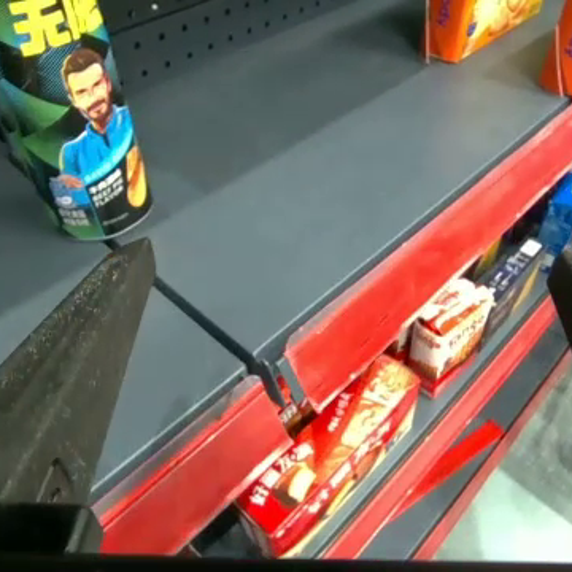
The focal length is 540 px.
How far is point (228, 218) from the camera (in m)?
0.34
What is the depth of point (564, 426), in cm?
117.5
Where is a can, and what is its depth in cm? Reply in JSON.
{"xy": [40, 46], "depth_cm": 24.7}
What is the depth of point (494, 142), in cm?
39.3
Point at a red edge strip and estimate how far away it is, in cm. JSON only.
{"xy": [170, 507], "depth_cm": 23.8}
